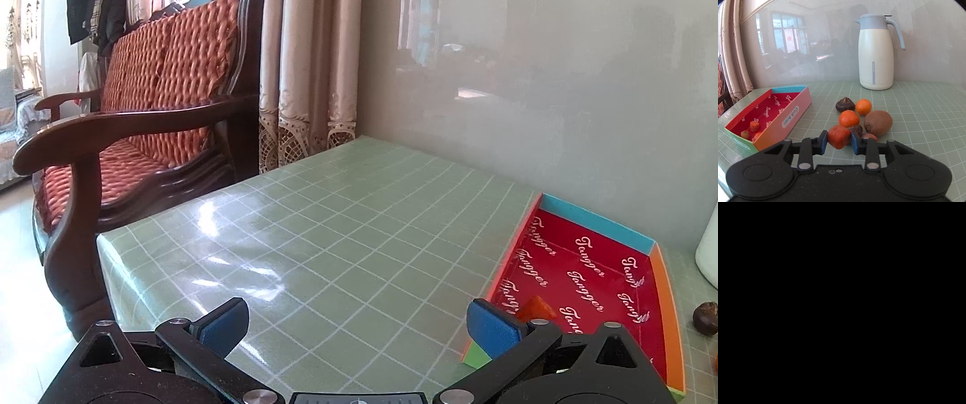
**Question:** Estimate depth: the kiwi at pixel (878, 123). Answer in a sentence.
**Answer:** That's 19.0 cm.

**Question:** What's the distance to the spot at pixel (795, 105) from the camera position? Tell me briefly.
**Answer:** Looks like 26.7 cm.

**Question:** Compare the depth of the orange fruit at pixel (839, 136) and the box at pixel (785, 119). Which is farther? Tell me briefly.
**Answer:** the box

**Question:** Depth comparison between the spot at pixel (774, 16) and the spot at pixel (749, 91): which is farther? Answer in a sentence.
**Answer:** The farther one is the spot at pixel (749, 91).

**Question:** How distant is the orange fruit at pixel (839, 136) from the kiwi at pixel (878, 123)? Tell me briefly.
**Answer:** Somewhere around 9.8 cm.

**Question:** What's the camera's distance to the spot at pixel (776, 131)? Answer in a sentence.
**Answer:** It's 19.7 cm away.

